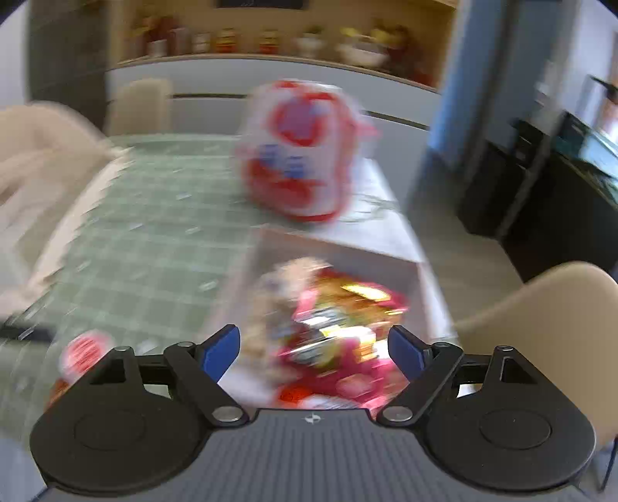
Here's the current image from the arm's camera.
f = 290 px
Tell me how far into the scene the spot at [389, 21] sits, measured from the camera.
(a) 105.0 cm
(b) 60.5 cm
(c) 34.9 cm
a
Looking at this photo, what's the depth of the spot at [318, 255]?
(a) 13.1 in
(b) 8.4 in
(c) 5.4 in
a
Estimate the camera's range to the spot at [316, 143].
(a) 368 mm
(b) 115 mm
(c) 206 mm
a
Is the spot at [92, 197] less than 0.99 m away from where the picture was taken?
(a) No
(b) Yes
b
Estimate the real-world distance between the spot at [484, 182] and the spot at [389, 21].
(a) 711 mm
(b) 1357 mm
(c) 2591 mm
b
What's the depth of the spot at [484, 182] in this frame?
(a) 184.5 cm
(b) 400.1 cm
a
